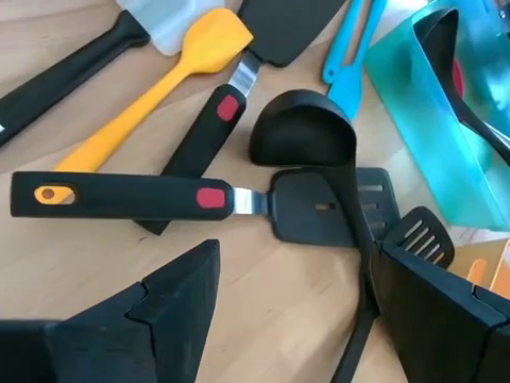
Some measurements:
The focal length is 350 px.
If a robot told to pick up whichever of the black ladle or the black turner is on the right grabbed the wrong one, which did it grab? the black turner
If the black turner and the black ladle swapped places, which way would the black ladle have to move across the image, right or left? left
